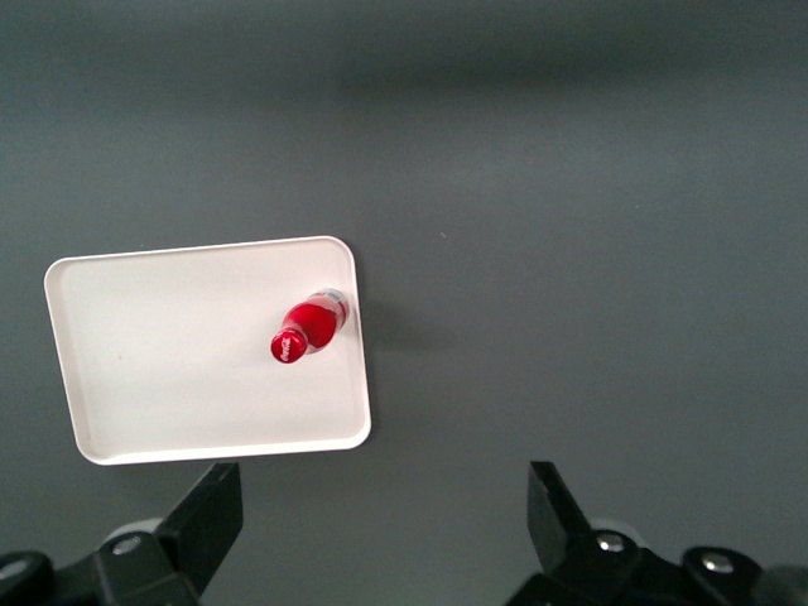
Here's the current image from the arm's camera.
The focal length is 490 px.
fingertips to the bottle = 12.7 in.
